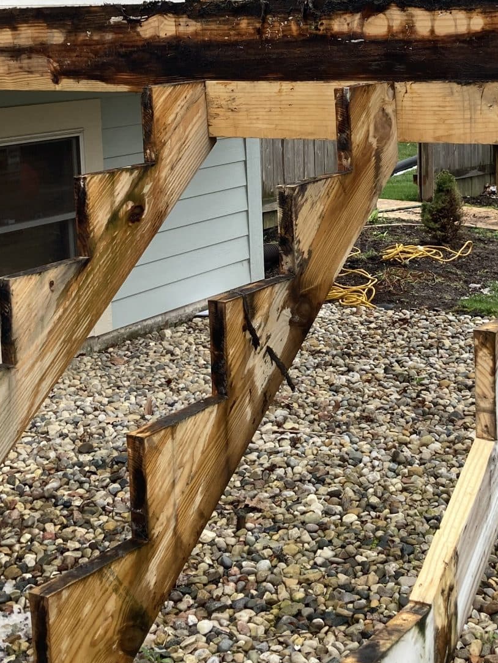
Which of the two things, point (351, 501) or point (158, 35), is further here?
point (351, 501)

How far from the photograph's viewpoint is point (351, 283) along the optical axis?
321 inches

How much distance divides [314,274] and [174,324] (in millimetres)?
4830

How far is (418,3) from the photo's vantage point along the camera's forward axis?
233 cm

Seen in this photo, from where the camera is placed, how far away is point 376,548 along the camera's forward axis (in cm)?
404

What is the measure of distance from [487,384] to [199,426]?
0.46 metres

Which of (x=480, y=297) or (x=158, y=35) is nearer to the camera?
(x=158, y=35)

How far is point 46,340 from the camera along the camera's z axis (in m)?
2.08

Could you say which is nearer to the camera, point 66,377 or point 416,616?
point 416,616

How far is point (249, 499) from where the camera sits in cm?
446

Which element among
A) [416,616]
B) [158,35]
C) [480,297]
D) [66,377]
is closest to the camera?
[416,616]

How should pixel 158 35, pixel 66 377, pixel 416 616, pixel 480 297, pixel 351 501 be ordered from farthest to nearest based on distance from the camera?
1. pixel 480 297
2. pixel 66 377
3. pixel 351 501
4. pixel 158 35
5. pixel 416 616

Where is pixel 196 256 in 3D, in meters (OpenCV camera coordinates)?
(-0.32, -0.47, 6.89)

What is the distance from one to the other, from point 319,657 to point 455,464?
1.51 m

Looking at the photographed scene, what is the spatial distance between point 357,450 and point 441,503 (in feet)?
2.07

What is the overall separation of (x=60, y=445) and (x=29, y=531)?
789mm

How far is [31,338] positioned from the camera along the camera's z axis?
6.69 ft

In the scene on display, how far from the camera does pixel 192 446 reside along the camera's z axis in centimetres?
180

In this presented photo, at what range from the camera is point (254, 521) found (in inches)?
169

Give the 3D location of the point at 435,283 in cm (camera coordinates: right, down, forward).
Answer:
(138, -35, 812)

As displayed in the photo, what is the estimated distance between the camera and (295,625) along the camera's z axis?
3590 mm

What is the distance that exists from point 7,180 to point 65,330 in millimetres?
3692

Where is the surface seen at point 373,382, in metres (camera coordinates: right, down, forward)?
(0.66, 0.26, 5.88)
